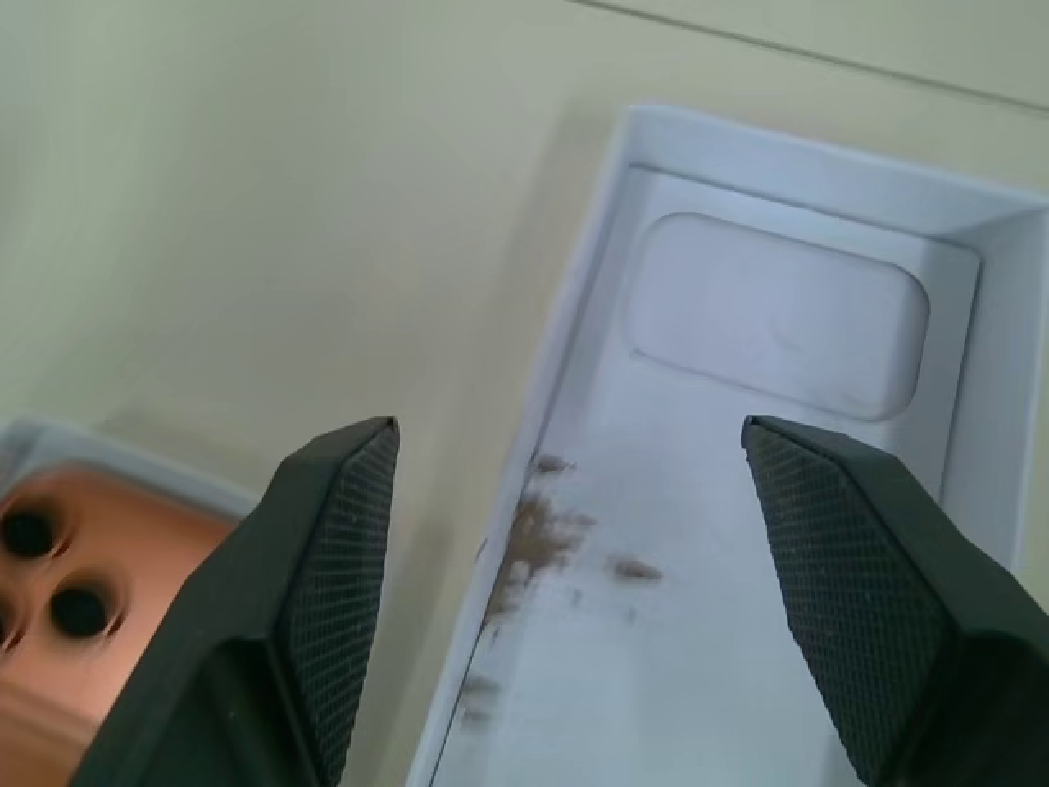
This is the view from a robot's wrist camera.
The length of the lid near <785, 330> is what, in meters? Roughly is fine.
0.08 m.
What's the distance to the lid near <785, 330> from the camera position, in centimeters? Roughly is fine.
17 cm.
